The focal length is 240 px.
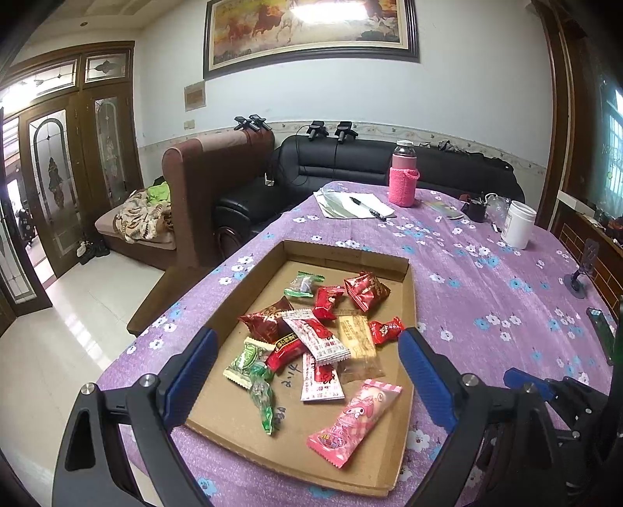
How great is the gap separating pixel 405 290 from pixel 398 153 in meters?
0.430

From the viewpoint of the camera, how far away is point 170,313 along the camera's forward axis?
0.282 m

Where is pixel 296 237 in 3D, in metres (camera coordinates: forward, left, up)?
(0.458, 0.024, 0.048)

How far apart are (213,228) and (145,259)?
0.827m

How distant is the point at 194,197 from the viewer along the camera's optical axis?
3.996 feet

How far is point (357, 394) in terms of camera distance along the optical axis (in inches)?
7.52

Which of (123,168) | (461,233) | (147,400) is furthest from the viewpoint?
(123,168)

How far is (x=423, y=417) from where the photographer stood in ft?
0.573

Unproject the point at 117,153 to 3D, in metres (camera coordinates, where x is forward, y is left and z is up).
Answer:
(2.044, 2.406, 1.368)

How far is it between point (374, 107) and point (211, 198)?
4.323ft

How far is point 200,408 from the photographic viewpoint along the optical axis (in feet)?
0.592

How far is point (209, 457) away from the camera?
13.6 cm

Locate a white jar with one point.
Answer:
(520,230)

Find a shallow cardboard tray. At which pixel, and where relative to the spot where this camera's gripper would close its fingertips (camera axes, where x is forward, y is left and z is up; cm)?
[249,284], offset (17.5, 7.8, 0.5)

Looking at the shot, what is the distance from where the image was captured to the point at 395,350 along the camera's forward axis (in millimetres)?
246

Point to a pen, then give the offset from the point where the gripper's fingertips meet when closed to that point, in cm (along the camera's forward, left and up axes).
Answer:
(371, 210), offset (44.8, -15.5, 16.5)

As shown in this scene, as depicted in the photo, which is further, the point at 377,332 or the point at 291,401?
the point at 377,332

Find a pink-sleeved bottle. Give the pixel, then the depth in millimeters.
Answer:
(403, 178), 578 millimeters

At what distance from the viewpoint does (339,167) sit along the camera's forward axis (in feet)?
5.024

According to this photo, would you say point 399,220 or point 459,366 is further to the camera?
point 399,220

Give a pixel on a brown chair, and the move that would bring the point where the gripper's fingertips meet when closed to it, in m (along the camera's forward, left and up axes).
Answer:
(202, 195), offset (1.137, 0.628, 0.427)

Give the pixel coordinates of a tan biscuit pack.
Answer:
[356, 343]

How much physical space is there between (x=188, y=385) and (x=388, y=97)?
1.898 meters
